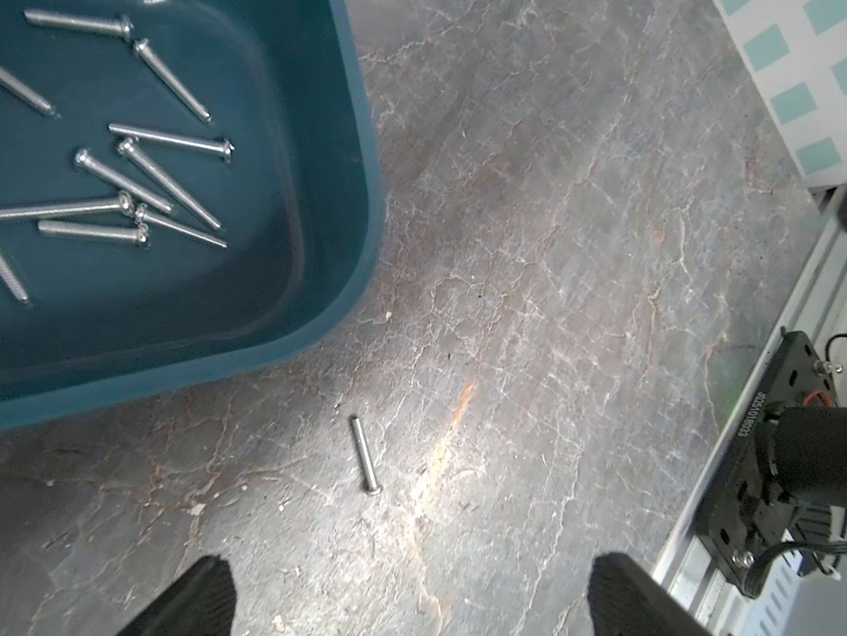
what's the forward distance to the storage box near column 358, row 174 from the fingertips along the gripper's pointing direction
=> 83 millimeters
What's the planar correction from the current tool axis to the storage box near column 358, row 174?
=> left by 15 millimeters, then up by 72 millimeters
